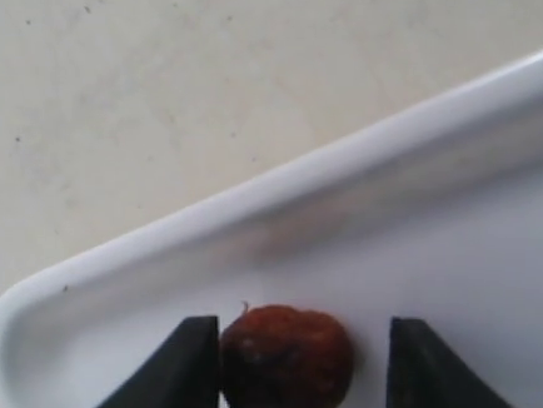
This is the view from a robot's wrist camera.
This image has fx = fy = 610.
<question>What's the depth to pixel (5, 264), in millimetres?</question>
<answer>around 163 millimetres</answer>
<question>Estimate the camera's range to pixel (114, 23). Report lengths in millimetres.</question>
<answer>around 131 millimetres</answer>
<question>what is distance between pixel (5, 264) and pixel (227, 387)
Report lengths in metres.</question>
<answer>around 0.08 metres</answer>
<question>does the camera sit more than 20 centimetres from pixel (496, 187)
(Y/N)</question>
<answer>N</answer>
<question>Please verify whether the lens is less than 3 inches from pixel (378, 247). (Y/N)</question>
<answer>N</answer>
